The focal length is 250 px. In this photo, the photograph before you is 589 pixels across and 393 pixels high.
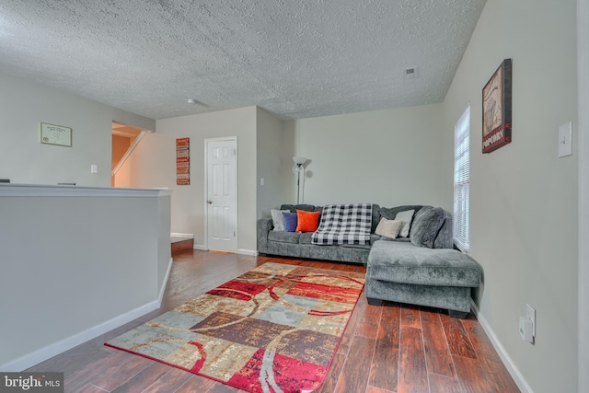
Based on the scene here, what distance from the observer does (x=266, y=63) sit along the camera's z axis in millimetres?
2811

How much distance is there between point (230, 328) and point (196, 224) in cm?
321

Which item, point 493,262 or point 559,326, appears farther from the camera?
point 493,262

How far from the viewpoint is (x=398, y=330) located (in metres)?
1.90

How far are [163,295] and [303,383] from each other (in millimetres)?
1841

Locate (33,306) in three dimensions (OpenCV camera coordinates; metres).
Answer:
(-1.54, 0.65, 1.50)

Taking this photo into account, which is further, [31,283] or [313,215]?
[313,215]

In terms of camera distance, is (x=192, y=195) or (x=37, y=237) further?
(x=192, y=195)

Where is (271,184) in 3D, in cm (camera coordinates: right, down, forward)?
(-42, -22, 471)

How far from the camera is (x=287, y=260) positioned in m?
3.98

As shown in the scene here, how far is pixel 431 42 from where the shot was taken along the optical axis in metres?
2.40

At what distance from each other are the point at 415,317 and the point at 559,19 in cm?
204

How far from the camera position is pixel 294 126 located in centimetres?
510

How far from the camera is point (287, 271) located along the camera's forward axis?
11.2 ft

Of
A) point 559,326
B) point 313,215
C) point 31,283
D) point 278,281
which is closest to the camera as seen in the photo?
point 559,326

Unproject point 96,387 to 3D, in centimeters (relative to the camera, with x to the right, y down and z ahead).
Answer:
(-103, 100, 132)

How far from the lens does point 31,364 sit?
148cm

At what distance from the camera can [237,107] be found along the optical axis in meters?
4.33

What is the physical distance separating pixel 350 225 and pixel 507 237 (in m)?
2.53

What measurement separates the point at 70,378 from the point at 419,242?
3.01m

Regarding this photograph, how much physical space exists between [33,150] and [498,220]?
515 centimetres

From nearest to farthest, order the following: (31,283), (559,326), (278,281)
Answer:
(559,326)
(31,283)
(278,281)

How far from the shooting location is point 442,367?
4.86 feet
